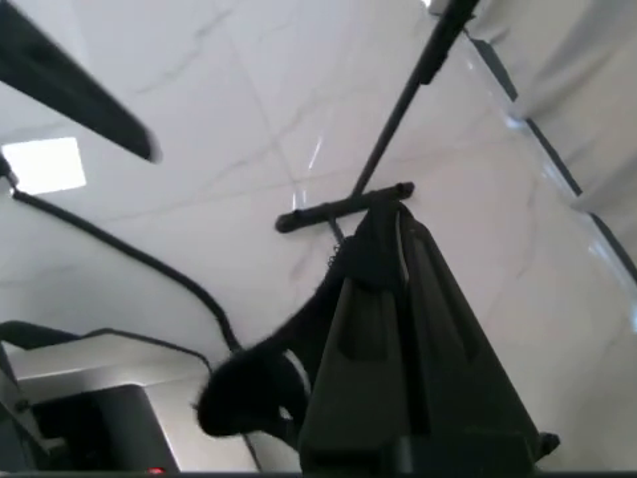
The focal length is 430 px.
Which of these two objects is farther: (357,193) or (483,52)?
(483,52)

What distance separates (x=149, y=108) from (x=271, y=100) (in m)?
0.324

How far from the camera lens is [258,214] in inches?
42.32

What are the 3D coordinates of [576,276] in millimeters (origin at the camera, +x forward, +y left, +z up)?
(1203, -760, -112)

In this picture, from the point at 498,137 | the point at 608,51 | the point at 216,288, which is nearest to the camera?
the point at 216,288

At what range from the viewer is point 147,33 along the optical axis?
1258 mm

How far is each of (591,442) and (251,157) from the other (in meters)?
1.109

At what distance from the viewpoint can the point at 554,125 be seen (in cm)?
137.1

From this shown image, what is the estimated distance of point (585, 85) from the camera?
1231 millimetres

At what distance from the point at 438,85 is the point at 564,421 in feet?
3.561

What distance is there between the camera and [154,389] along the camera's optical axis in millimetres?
620

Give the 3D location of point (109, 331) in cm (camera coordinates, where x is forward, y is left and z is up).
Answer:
(66.6, 31.0, -13.8)

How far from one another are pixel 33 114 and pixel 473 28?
1.434 meters

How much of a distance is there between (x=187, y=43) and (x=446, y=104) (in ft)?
2.708

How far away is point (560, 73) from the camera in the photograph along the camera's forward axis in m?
1.261

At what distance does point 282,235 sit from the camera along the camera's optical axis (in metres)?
1.061

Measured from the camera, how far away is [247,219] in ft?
3.481

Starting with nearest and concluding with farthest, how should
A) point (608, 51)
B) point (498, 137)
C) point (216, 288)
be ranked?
point (216, 288), point (608, 51), point (498, 137)

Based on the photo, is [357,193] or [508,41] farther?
[508,41]

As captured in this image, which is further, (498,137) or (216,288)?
(498,137)

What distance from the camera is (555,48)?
125.1 cm

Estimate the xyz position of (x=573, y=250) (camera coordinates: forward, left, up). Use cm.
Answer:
(124.4, -77.8, -3.5)

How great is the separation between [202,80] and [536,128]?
1094 millimetres
